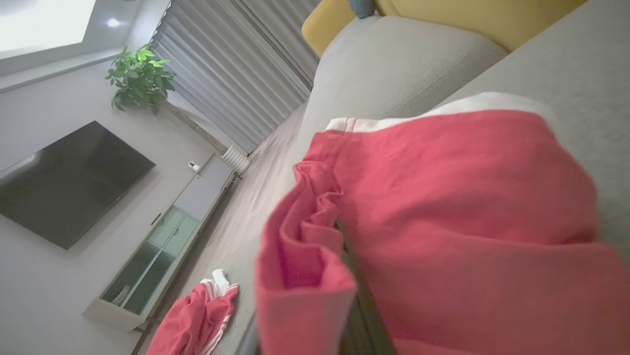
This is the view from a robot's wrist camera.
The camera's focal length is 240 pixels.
Please determine whether the point at 47,255 is closer to the camera than the point at 48,106. Format: JSON

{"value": true}

If I'm looking through this camera, how far away is the point at 65,15, in metres? Format: JSON

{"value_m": 2.06}

Depth of the point at 282,97 from the viewer, in metres? Format: JSON

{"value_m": 3.57}

please estimate depth for the point at 270,15
Report lengths in metres. Format: JSON

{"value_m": 2.98}

Next, the distance between the point at 47,255 and the point at 65,15. Report lengths in metres. Format: JSON

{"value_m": 2.16}

